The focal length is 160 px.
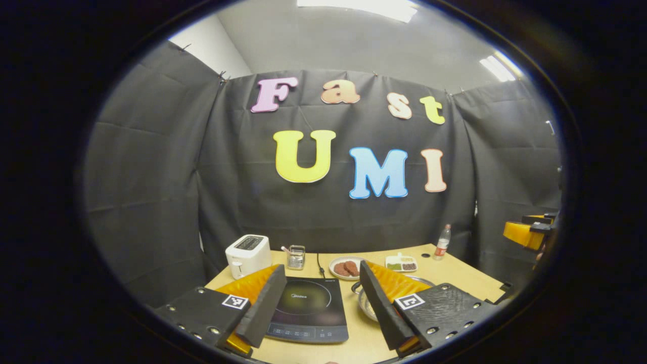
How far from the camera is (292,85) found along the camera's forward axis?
0.87 metres

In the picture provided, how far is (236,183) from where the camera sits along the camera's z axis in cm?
88.5

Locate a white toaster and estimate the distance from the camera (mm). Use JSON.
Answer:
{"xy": [247, 255], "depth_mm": 513}

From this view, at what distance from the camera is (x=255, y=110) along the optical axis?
877 mm

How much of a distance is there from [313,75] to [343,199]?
0.99 m

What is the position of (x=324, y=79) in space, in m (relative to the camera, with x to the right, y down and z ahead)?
(0.013, -0.838, 0.880)

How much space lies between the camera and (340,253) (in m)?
0.90

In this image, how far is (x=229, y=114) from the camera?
0.86m

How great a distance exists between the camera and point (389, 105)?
2.975ft

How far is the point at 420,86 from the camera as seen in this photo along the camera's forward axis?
2.995 feet

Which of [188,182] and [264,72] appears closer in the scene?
[188,182]

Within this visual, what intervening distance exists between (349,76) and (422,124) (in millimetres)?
656

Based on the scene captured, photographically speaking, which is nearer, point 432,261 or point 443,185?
point 432,261

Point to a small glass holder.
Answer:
(295, 257)

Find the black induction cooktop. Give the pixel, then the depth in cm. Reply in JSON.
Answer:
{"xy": [308, 303], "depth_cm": 39.9}

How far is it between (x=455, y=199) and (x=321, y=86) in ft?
4.44

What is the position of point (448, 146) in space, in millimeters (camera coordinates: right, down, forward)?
(968, -353, 936)

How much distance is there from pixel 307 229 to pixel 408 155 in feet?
2.70

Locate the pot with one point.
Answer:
(365, 305)

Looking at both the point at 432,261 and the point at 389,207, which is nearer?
the point at 432,261

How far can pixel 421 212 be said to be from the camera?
3.102 ft
